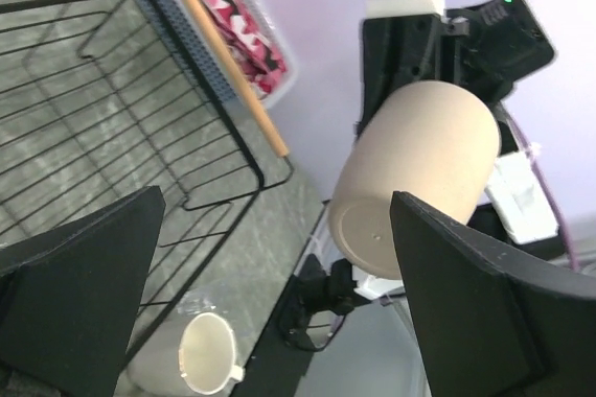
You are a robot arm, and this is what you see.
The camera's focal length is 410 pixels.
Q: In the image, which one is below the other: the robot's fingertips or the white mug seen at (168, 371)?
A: The white mug seen at (168, 371)
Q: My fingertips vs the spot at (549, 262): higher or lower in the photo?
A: Higher
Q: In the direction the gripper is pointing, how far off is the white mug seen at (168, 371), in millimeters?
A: ~9 mm
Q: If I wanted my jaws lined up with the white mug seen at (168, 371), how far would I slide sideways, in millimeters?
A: Left 124 mm
